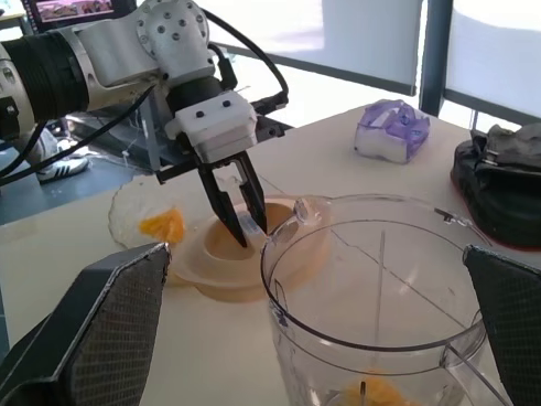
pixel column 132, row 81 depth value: 31.3 centimeters
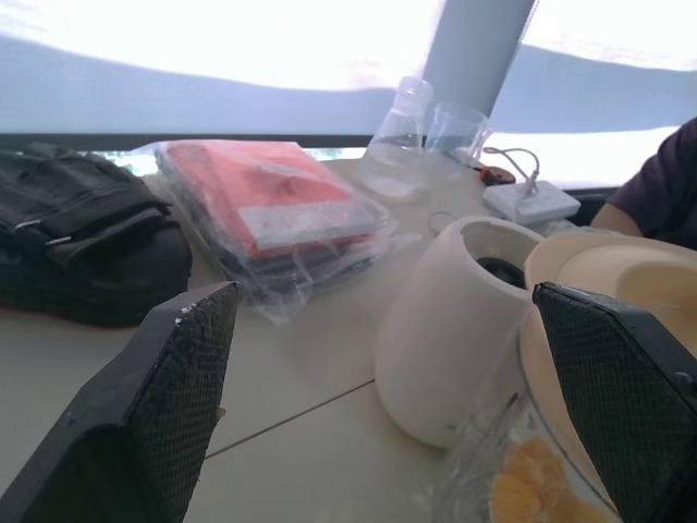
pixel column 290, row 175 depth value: 47.7 centimeters
